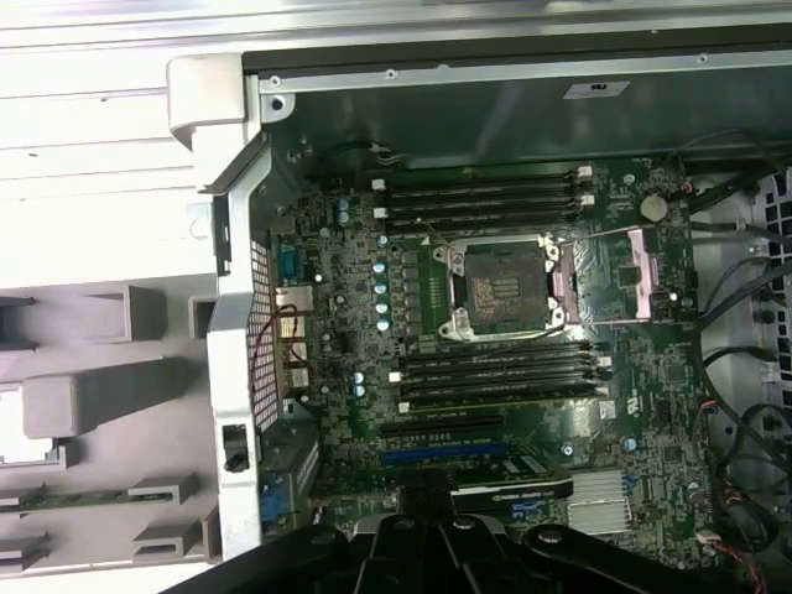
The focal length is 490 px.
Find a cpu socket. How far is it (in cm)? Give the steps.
Position in the image: (510, 281)
Opposite edges: (448, 292), (574, 283)
Size in the image = sqrt((574 - 448)^2 + (292 - 283)^2) = 126 px
True size ≈ 9.1 cm
Depth = focal length * true size / size in the image = 490 * 9.1 / 126 = 35.4 cm
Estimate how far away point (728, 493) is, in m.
0.35
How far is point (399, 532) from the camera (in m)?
0.11
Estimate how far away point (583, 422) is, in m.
0.36
